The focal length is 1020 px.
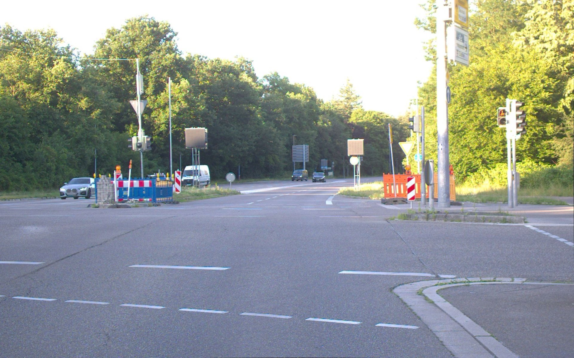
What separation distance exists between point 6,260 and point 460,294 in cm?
749

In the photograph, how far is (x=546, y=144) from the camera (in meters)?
59.7

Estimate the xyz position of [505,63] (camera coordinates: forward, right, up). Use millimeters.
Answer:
(64530, 13881, 7047)

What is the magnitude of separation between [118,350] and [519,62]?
57531mm

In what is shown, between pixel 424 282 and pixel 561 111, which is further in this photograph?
pixel 561 111

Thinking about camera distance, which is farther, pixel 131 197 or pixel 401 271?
pixel 131 197

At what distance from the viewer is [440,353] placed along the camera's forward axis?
803 centimetres

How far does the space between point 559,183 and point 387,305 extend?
40.3 metres

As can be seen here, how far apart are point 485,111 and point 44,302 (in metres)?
51.2

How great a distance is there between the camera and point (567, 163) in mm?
57183

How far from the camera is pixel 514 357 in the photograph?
794 cm

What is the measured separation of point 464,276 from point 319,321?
3.86 m

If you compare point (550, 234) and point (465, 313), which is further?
point (550, 234)

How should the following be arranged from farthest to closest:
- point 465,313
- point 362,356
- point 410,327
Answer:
point 465,313 > point 410,327 > point 362,356

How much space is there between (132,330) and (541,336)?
3566mm

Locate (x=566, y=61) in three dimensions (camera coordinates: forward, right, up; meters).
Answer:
(62.70, 17.23, 6.93)

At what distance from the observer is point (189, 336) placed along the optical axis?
870 cm

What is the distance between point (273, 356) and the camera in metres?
7.92

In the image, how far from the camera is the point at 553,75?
61.6 meters

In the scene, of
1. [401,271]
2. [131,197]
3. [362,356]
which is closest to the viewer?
[362,356]

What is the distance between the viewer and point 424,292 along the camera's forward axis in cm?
1154

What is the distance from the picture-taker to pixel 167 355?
7.98 meters

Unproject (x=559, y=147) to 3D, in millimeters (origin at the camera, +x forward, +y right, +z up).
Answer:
(59711, 15983, 1618)
